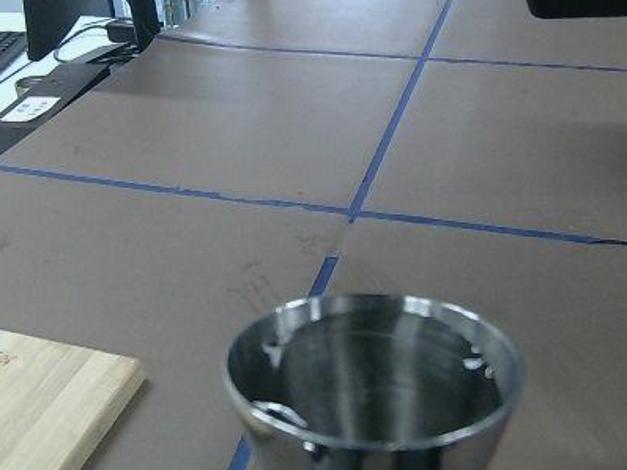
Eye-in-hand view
From where the picture was taken, the jigger near <374, 425> is about seven inches away.
Checking the point at <320, 240> against the point at <123, 396>, the one with less depth is the point at <123, 396>.
The segment joining the point at <210, 76> and the point at <410, 368> has a length of thirty-three inches.
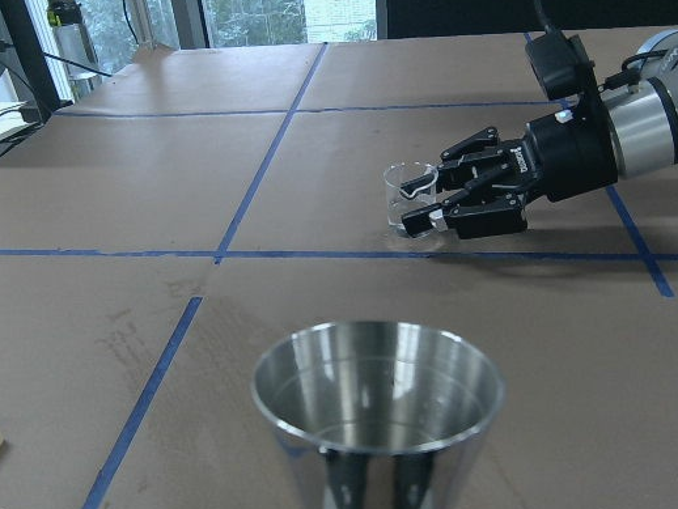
From where the picture was taken, the tumbler near <409, 194> is about twenty-three inches away.
Checking the point at <71, 164> against the point at <173, 448>, the one with less depth is the point at <173, 448>.
The segment joining the point at <634, 98> and the tumbler near <409, 194> has a length of eight inches.
